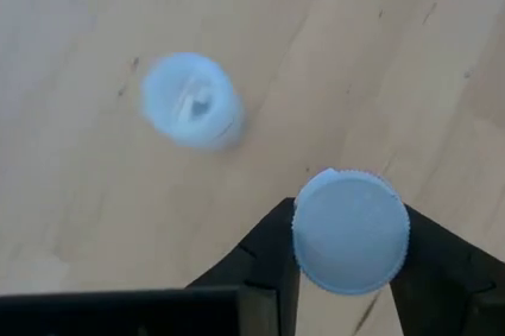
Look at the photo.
gripper opening for the pale bluish-white cap at pixel 349,216: 2.5 cm
the pale bluish-white cap at pixel 349,216 depth (from camera): 8.5 cm
